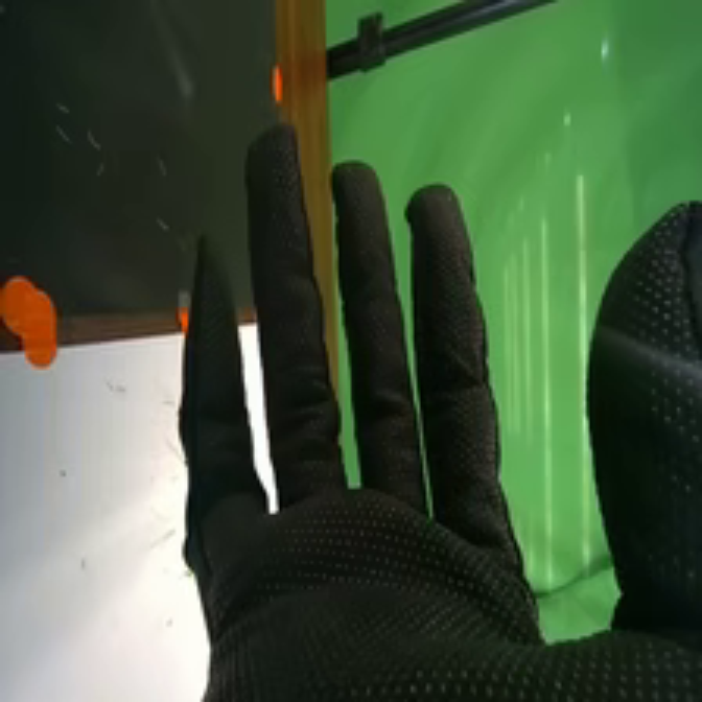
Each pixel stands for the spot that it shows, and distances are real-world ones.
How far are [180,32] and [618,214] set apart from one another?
3.980ft

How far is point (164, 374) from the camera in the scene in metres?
0.199

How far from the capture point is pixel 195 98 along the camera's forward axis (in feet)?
0.760

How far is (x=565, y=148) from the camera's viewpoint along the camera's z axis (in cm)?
106.1

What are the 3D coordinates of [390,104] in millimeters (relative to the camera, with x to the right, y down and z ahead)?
(121, -467, 1203)

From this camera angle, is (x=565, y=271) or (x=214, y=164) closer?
(x=214, y=164)

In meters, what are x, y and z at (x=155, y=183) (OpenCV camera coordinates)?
(-0.112, -0.052, 0.198)

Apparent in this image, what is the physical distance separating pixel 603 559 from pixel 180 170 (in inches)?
52.72

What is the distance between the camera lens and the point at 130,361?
0.179m

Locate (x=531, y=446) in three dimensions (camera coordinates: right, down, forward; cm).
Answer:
(58.1, 18.1, 116.0)

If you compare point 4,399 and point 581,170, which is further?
point 581,170

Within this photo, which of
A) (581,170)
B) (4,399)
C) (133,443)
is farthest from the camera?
(581,170)

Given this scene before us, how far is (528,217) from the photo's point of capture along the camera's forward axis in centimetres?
111.5

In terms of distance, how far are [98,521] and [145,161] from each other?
0.108 meters

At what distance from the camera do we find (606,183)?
1038 millimetres

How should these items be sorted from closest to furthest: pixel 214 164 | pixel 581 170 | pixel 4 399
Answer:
pixel 4 399 → pixel 214 164 → pixel 581 170

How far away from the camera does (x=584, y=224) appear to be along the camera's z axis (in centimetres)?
106.7

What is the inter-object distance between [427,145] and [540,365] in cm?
54.7

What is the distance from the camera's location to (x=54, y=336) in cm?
14.7

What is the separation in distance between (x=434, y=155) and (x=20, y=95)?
1.160 meters

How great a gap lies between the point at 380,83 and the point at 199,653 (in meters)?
1.175

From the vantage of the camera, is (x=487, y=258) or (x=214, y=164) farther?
(x=487, y=258)

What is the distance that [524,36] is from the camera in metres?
1.053
